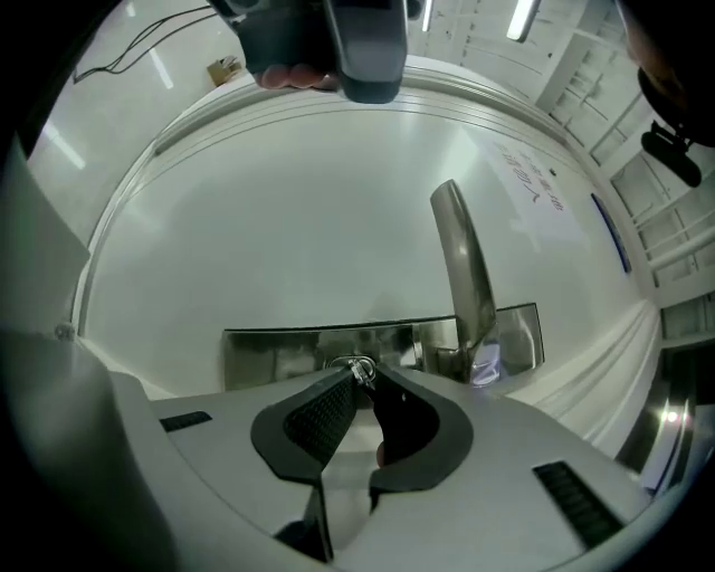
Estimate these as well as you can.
Prompt: Of the steel lock plate located at (279, 348) and the lever handle located at (460, 264), which is a longer way from the camera?
Response: The steel lock plate is the more distant one.

Prompt: How far is it from the steel lock plate located at (279, 348) over to the spot at (286, 358) in centimetres?
Response: 1.1 cm

Prompt: From this vantage point, how far off is the spot at (286, 358) in centimetres?
Response: 13.1 cm.

Prompt: How far are the lever handle located at (460, 264) and the spot at (368, 178) from each other in centimetres?
Response: Straight line: 17.3 cm.

